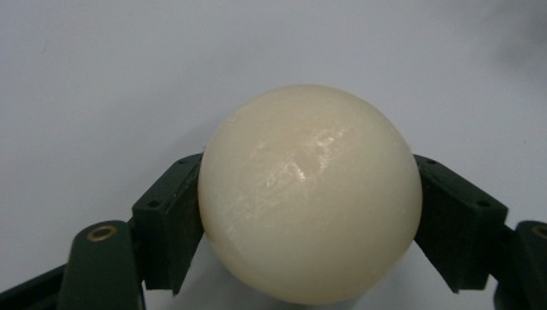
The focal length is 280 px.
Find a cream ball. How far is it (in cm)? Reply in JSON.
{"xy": [310, 187], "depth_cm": 6.9}
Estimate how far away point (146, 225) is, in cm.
6.6
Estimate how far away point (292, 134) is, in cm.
7.5
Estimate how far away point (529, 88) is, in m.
0.15
